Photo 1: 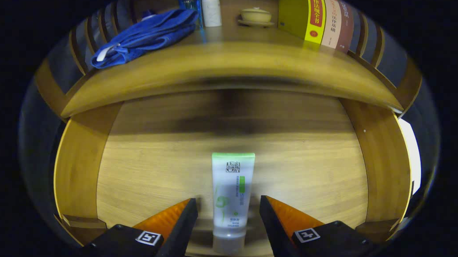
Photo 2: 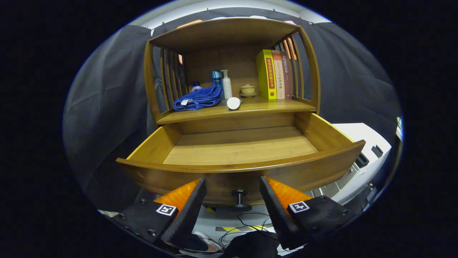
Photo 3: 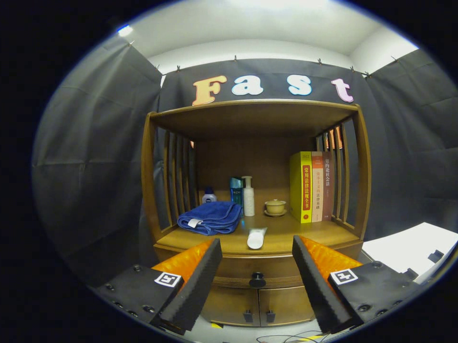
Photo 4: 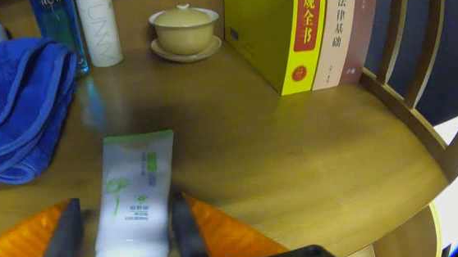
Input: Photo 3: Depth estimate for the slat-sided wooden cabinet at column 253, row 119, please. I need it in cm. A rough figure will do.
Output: about 45cm
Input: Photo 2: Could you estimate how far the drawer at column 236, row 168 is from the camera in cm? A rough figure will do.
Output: about 14cm
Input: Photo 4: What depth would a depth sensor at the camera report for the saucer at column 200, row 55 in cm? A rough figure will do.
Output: about 30cm
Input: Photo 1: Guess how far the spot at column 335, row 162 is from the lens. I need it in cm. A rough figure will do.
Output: about 18cm
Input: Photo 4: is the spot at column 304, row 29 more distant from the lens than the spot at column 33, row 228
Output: yes
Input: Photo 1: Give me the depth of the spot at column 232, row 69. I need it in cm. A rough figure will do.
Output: about 10cm
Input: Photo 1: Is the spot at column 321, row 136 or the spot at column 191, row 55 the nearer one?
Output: the spot at column 191, row 55
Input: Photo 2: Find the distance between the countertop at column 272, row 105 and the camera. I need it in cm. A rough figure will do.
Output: about 35cm
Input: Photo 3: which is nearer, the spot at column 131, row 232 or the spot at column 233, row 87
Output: the spot at column 131, row 232
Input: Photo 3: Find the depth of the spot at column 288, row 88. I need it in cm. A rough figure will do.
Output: about 100cm
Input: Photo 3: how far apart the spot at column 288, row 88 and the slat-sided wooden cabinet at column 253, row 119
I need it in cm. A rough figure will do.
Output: about 88cm
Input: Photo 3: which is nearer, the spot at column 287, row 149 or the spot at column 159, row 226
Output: the spot at column 159, row 226
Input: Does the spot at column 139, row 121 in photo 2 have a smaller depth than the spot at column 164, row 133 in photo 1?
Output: no
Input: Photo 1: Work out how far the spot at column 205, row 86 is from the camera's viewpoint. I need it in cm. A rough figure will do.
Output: about 10cm
